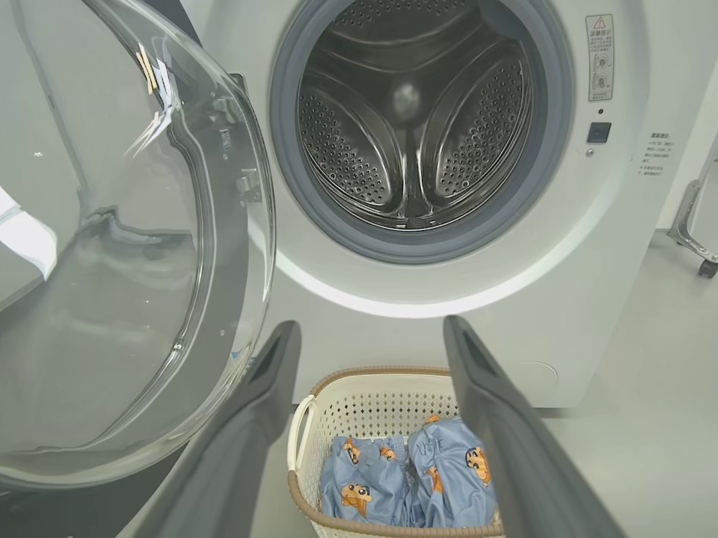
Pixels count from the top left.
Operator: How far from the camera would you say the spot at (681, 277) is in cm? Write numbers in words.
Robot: ninety-nine centimetres
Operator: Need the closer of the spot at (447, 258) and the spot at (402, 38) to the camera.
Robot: the spot at (447, 258)
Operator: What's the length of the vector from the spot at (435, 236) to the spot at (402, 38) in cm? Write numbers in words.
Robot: thirty-eight centimetres
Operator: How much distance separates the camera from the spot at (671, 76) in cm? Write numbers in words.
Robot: thirty-six centimetres
